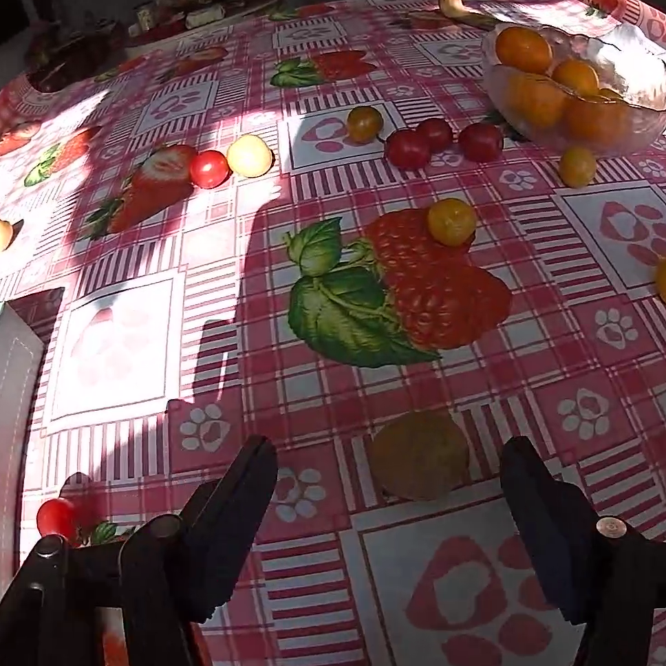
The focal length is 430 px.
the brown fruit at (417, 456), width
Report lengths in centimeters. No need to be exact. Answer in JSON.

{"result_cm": 3}

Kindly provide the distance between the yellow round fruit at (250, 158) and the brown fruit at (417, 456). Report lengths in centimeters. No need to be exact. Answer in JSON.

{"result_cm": 17}

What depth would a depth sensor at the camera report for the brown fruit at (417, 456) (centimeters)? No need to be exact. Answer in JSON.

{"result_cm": 11}

